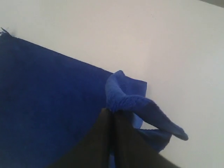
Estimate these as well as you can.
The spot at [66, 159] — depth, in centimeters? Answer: 6.2
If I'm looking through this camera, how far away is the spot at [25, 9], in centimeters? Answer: 45.6
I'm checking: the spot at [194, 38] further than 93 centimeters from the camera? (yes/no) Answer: No.
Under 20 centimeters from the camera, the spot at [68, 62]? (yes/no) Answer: No.
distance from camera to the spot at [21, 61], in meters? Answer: 0.393
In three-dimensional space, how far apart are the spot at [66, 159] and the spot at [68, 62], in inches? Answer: 14.0
